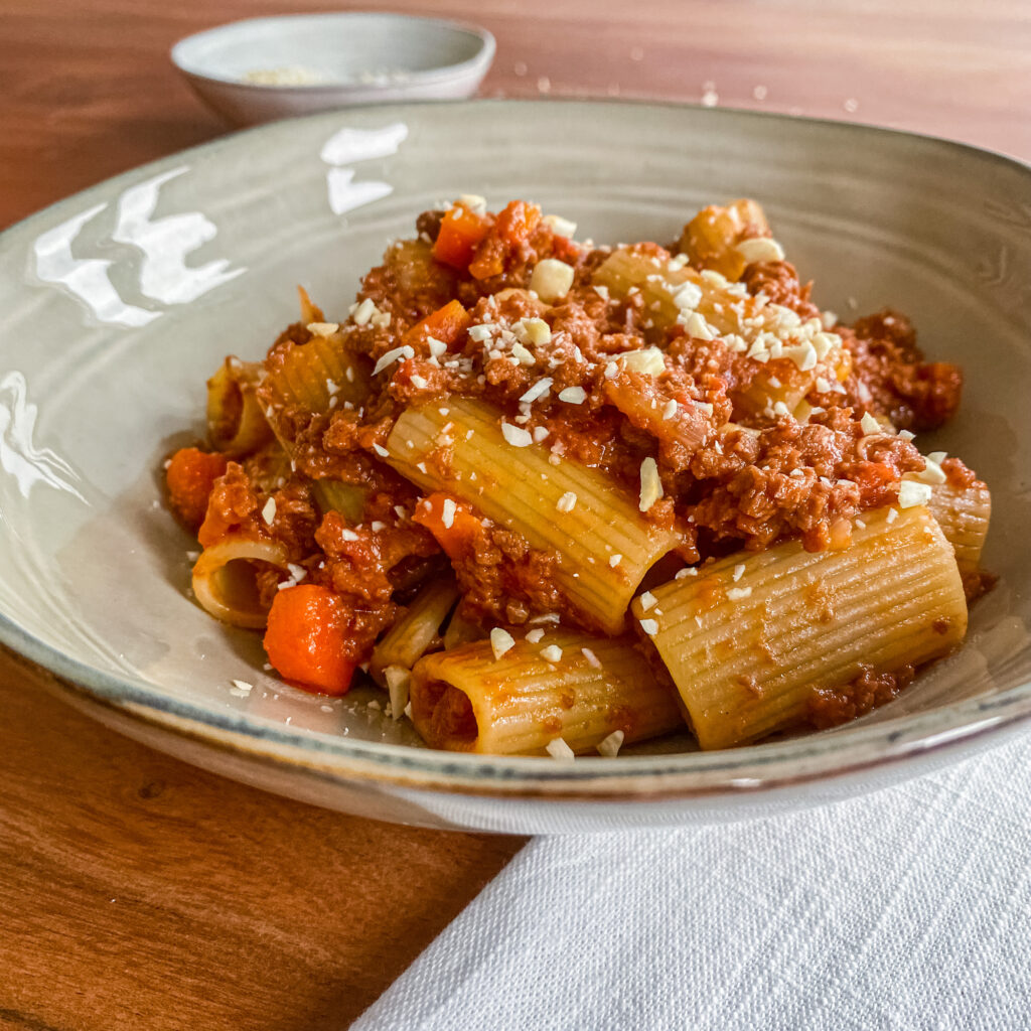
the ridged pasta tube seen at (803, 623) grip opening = 2.2cm
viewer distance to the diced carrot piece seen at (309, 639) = 23.2cm
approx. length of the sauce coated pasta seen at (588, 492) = 13.1cm
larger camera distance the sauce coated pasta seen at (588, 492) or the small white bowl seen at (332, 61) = the small white bowl
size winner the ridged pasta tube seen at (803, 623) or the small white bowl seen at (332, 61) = the small white bowl
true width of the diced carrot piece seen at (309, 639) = 1.4cm
